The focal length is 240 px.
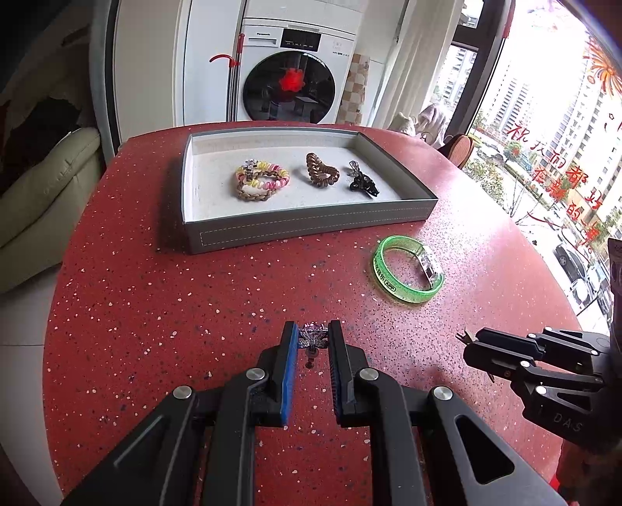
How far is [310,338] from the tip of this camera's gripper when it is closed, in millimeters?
6

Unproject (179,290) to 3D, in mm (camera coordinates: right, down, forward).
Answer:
(-107, 19, 169)

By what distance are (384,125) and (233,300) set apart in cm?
137.6

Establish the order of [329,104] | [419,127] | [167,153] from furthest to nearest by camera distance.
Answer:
[329,104]
[419,127]
[167,153]

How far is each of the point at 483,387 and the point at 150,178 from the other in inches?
17.80

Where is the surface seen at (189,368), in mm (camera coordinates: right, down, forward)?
(-83, 68, 135)

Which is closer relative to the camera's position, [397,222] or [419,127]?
[397,222]

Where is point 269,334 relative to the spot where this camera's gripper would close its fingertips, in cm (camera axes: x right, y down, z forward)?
(-3.1, 1.4, 3.2)

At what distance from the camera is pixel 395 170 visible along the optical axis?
32.9cm

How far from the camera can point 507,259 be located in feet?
0.960

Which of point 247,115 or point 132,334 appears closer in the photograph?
point 132,334

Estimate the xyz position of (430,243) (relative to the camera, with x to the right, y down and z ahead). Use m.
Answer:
(0.143, -0.028, 0.267)

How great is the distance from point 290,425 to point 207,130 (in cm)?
47.6

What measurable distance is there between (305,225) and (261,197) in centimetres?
6.6

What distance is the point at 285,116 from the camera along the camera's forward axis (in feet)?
3.671

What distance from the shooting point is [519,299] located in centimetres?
24.0

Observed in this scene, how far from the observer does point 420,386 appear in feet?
0.506

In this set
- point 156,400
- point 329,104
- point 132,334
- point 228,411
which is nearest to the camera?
point 228,411

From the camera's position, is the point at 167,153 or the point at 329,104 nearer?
the point at 167,153

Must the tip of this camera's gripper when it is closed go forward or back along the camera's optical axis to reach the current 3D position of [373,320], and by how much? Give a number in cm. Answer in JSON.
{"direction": "forward", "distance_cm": 5.5}

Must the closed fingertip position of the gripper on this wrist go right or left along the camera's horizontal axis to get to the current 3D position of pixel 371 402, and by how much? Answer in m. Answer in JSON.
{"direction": "right", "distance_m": 0.020}

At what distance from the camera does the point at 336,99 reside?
3.686 ft

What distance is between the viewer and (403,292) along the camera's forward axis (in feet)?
0.647

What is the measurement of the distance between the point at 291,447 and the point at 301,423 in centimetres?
1.7

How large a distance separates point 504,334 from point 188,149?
38.7cm

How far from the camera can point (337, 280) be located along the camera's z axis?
20.5 cm

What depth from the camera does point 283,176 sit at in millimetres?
271
